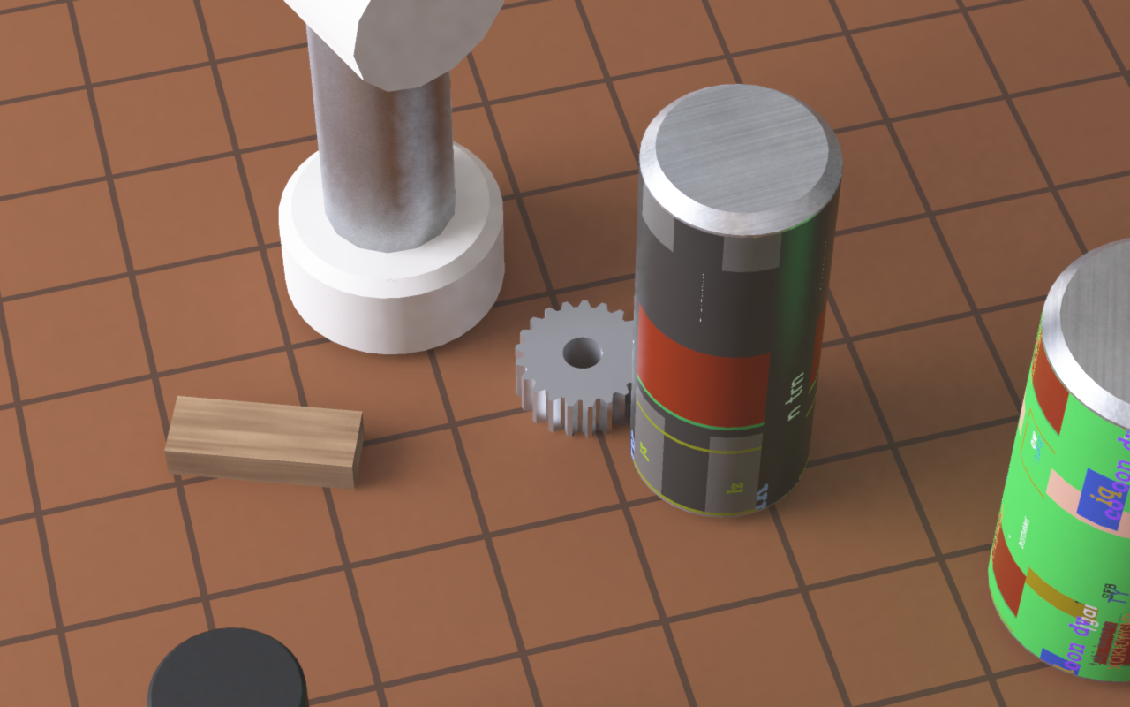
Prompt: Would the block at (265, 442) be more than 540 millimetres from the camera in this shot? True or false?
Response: True

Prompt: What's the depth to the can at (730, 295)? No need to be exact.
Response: I'd say 737 millimetres.

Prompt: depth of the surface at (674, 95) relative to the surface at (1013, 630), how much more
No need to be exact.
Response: It's 136 millimetres farther away.

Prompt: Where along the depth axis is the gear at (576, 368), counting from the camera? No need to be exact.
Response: The depth is 836 millimetres.

